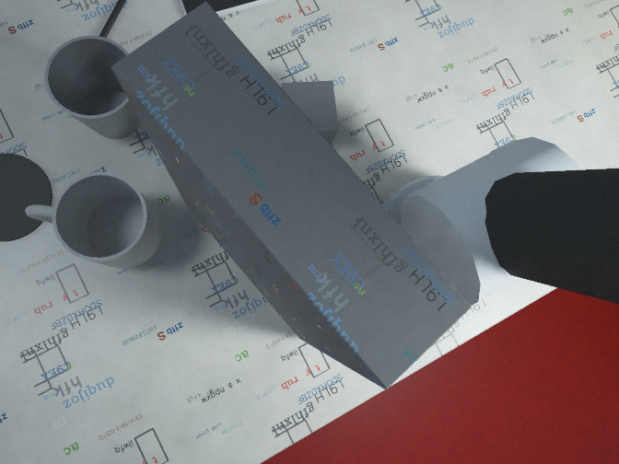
> How much more depth does the mug seen at <103, 220> have than the box seen at <286, 201>?
[A] 55.5 centimeters [B] 27.7 centimeters [C] 110.9 centimeters [D] 221.8 centimeters
[B] 27.7 centimeters
> Work out whether the cup seen at <91, 86> or point <546, 401> is the more distant one.
[A] the cup seen at <91, 86> [B] point <546, 401>
[B] point <546, 401>
> I want to know how far the box seen at <286, 201> is from the mug seen at <103, 220>.
[A] 54.5 centimeters [B] 13.8 centimeters [C] 34.5 centimeters [D] 21.8 centimeters
[C] 34.5 centimeters
> What's the range from the camera to the coaster seen at <2, 196>?
[A] 90.0 centimeters [B] 317.8 centimeters [C] 169.1 centimeters [D] 47.9 centimeters
[D] 47.9 centimeters
